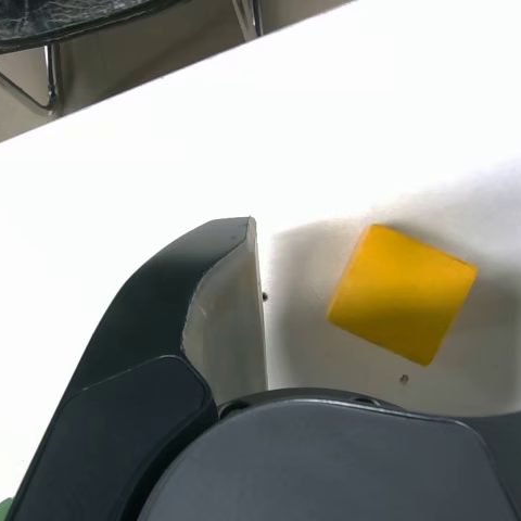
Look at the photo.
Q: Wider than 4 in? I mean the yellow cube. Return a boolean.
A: false
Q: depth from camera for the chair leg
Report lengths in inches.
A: 38.8
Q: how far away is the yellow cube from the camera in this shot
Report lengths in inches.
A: 6.4
